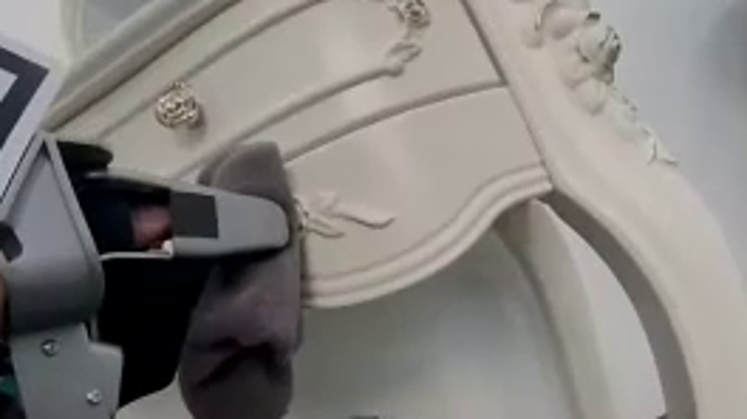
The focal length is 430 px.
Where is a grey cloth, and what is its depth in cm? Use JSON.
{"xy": [244, 326], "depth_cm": 17.9}
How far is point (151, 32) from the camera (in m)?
0.273
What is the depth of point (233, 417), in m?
0.189
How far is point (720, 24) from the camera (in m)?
0.639
